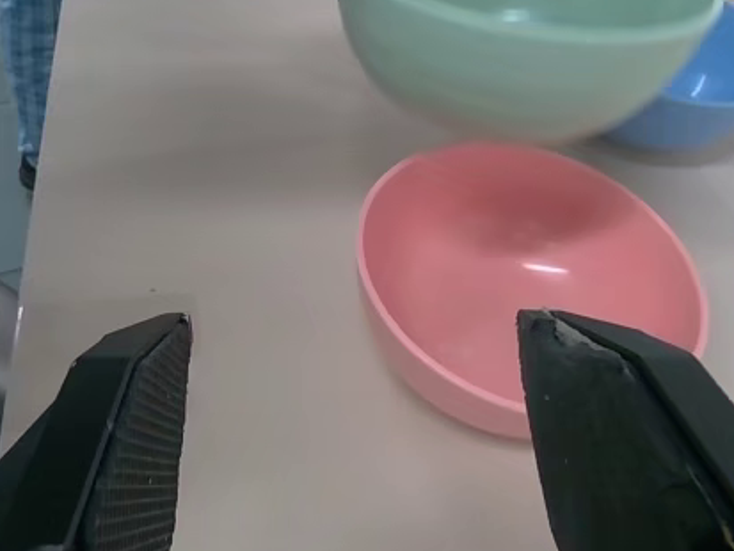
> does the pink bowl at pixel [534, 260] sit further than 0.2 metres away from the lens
yes
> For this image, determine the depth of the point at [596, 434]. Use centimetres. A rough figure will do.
approximately 8 centimetres
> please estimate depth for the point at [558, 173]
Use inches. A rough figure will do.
approximately 12 inches
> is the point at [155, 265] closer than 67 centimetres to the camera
yes
